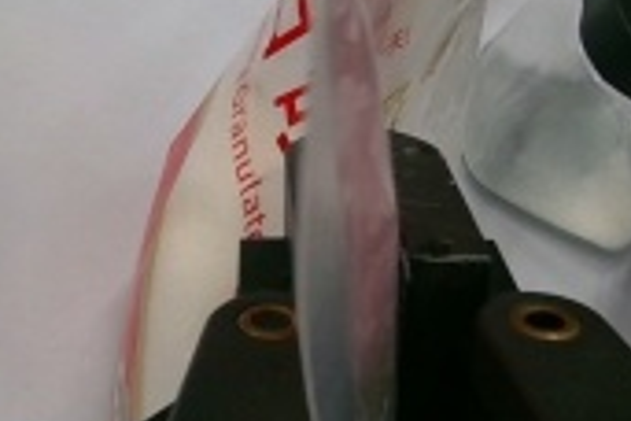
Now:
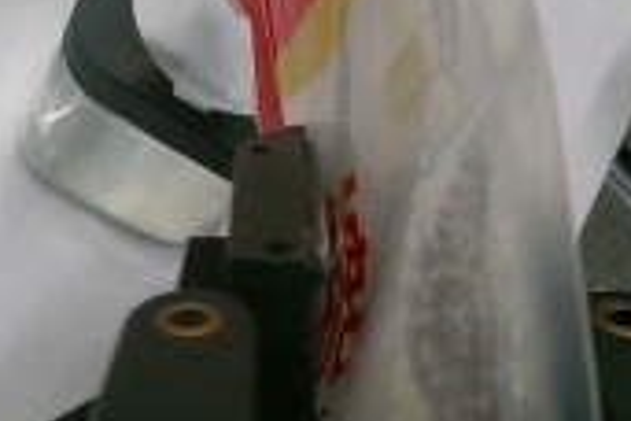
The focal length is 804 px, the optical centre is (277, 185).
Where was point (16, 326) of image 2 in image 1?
hidden
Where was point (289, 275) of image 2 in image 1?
on the gripper
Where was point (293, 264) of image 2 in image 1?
on the gripper
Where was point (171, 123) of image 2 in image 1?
out of view
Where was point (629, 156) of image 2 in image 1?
out of view
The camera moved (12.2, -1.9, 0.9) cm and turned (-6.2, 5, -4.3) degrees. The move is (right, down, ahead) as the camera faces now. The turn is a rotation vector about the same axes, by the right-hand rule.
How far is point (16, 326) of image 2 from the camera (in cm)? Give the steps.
In image 1: hidden, so can't triangulate
Estimated depth ≈ 24.5 cm
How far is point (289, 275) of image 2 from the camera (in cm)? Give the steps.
In image 1: it moves with the camera, so can't triangulate
Estimated depth ≈ 8.6 cm
